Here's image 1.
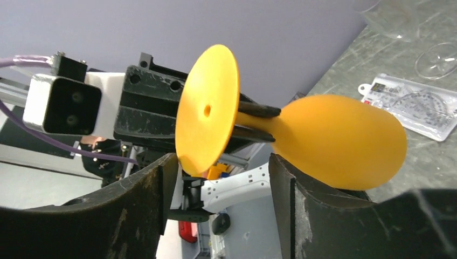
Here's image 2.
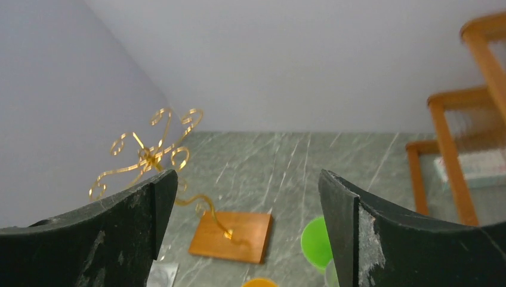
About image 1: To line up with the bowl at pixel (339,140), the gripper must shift right.
